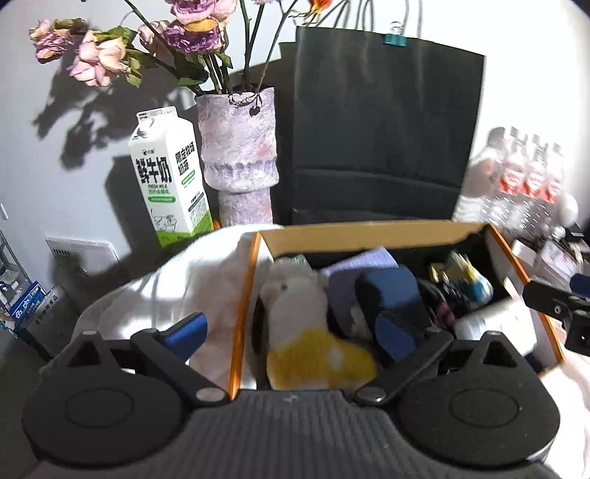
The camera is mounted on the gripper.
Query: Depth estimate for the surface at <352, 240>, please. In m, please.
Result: 0.337 metres
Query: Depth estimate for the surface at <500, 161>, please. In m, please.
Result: 0.389 metres
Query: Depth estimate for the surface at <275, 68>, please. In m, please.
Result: 0.376 metres
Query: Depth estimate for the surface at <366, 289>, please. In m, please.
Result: 0.256 metres
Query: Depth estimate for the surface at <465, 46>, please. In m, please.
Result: 0.290 metres
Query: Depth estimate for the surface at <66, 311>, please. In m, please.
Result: 0.953 metres
